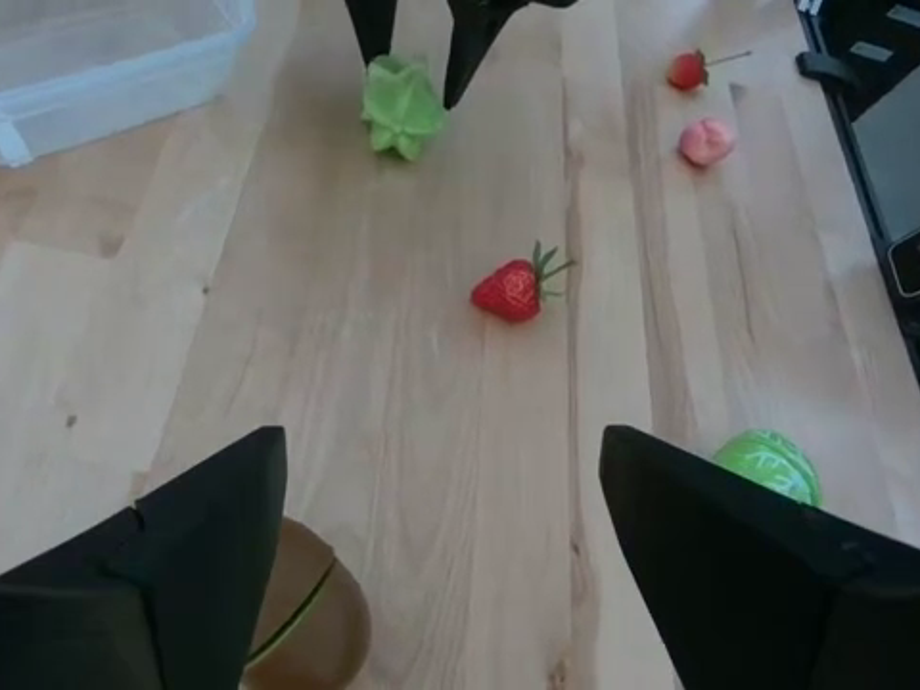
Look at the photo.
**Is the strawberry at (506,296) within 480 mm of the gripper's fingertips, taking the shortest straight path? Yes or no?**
Yes.

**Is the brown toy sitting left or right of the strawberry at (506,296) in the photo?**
Left.

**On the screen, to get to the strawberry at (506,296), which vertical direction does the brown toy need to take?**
Up.

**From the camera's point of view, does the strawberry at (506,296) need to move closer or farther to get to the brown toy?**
Closer.

